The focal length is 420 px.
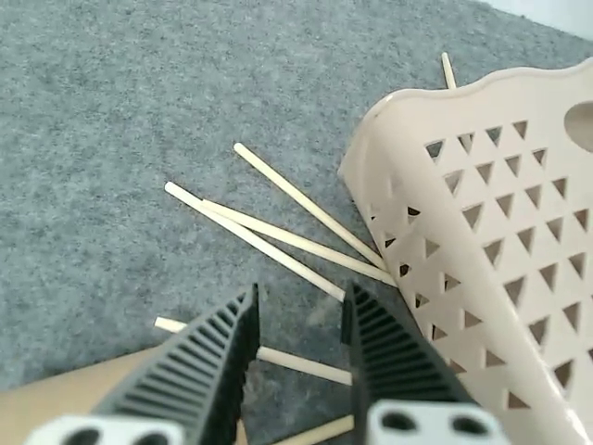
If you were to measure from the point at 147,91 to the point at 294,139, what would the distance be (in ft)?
0.293

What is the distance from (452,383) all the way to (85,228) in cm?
18.1

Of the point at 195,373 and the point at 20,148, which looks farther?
the point at 20,148

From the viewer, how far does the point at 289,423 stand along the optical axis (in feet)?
0.617

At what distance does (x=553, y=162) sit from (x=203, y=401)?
0.591ft

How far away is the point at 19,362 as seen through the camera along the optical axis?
17.7 centimetres

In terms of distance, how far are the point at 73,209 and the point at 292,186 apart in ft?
0.365

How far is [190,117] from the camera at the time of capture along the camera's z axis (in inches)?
9.49

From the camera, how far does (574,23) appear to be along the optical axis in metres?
0.365

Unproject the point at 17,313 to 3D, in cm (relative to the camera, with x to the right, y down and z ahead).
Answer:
(-12.3, 3.9, 18.4)

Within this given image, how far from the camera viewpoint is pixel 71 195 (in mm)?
209

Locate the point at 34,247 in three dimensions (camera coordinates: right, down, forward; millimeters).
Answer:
(-122, 10, 196)

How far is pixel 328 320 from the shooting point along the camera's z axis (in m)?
0.208

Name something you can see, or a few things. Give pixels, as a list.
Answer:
- basket (482, 212)

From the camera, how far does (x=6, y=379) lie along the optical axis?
173 mm

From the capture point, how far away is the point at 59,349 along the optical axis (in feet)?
0.595

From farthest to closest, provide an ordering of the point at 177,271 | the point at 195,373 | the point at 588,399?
the point at 177,271
the point at 588,399
the point at 195,373

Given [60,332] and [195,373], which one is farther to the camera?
[60,332]
